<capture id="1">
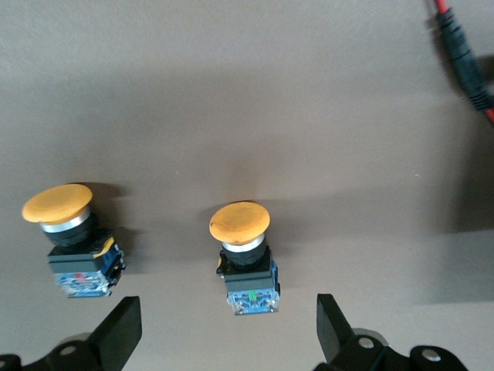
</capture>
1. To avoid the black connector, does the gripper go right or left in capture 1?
left
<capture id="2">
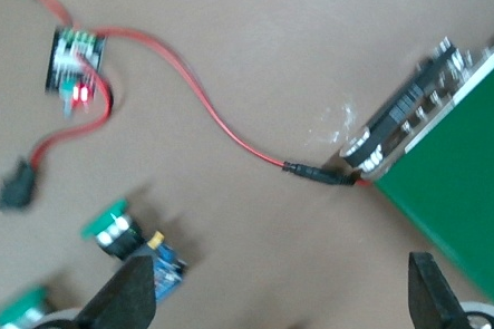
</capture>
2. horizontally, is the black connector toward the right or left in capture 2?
left
